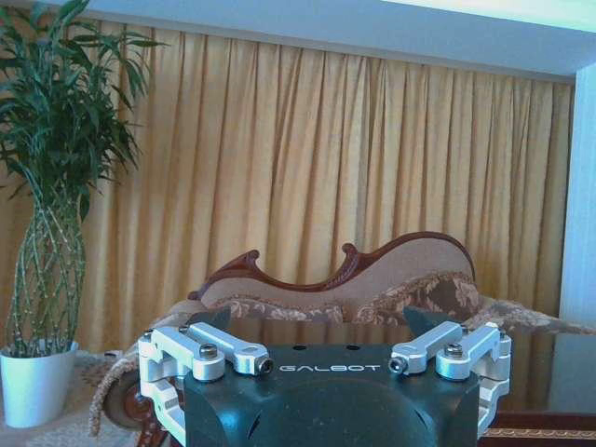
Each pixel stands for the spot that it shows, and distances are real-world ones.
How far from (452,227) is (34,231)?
8.857 feet

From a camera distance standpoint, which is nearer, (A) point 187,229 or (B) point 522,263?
(A) point 187,229

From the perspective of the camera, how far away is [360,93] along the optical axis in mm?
2717

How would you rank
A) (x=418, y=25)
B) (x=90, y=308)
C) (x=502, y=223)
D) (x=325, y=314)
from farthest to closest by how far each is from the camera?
(x=502, y=223) > (x=90, y=308) > (x=418, y=25) > (x=325, y=314)

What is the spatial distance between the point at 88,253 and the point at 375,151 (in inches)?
85.85

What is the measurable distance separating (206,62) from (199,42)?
0.493 ft

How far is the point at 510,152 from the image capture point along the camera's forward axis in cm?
289.2

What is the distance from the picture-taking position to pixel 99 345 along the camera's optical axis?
252.1cm

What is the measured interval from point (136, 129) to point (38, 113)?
0.837 meters

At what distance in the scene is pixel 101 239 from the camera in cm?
249.1

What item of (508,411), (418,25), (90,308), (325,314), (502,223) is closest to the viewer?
(508,411)

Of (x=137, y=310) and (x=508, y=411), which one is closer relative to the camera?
(x=508, y=411)

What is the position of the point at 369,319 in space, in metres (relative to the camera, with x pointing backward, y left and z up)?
(-1.891, -0.358, -0.472)

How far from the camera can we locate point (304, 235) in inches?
106.66

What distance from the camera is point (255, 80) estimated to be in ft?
8.708

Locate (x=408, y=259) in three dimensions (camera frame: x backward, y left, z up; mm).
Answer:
(-2188, -647, -185)

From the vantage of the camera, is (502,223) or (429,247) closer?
(429,247)

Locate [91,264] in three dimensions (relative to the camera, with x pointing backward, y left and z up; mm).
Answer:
(-2493, 1421, -250)

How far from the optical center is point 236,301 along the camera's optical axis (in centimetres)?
185.2

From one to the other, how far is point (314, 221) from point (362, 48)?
4.240 ft

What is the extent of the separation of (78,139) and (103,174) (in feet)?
2.289

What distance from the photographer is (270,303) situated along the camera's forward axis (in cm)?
192.2

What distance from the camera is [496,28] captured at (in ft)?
6.862
